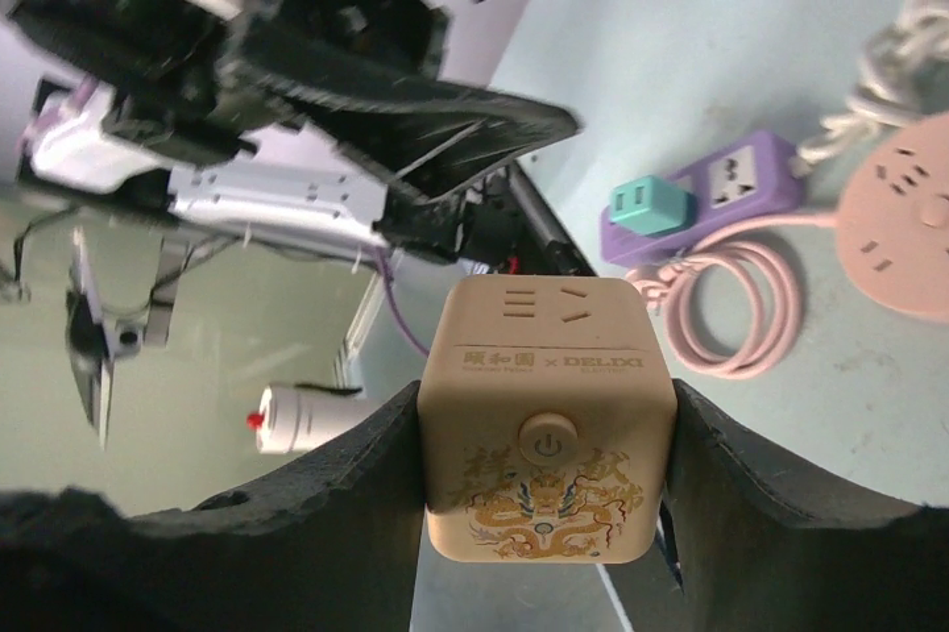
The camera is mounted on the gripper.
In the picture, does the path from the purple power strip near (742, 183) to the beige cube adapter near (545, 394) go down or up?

Down.

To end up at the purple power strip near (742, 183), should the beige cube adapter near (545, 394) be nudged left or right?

Right.

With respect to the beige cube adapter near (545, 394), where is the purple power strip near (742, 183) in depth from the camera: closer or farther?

Farther.

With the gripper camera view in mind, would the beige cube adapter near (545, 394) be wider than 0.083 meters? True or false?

False.

